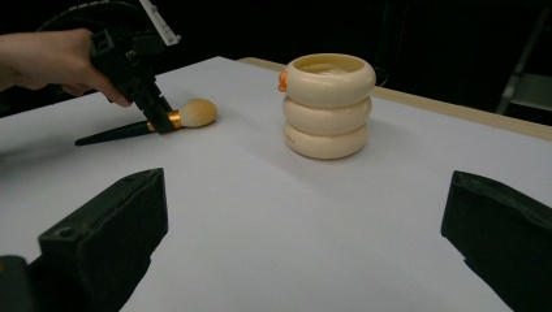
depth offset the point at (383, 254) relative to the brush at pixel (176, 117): -18 cm
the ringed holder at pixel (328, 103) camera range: 28 cm
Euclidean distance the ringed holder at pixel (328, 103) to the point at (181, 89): 36 cm
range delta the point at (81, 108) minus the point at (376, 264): 28 cm
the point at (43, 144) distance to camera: 40 cm
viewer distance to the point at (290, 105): 31 cm
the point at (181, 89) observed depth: 55 cm
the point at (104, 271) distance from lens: 6 cm
